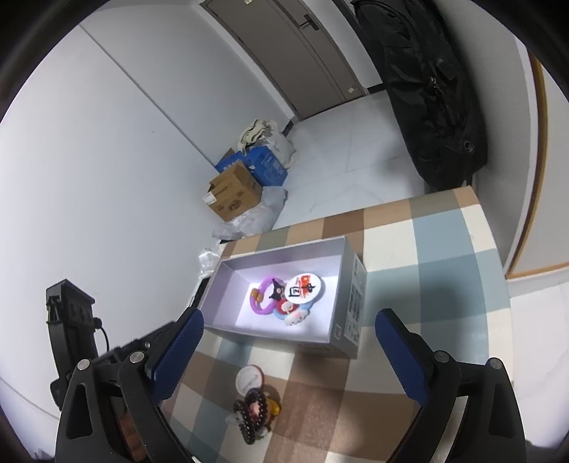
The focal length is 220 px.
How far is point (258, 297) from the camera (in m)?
0.29
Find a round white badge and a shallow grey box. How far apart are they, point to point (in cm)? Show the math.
Round white badge: at (303, 288), depth ≈ 23.9 cm
Shallow grey box: at (330, 330), depth ≈ 14.4 cm
Gap in the image plane ≈ 1.9 cm
Depth gap = 23.9 - 14.4 = 9.5 cm
Total distance = √(gap in the image plane² + depth gap²) = √(1.9² + 9.5²) = 9.7 cm
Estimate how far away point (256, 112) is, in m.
1.79
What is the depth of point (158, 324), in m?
0.90
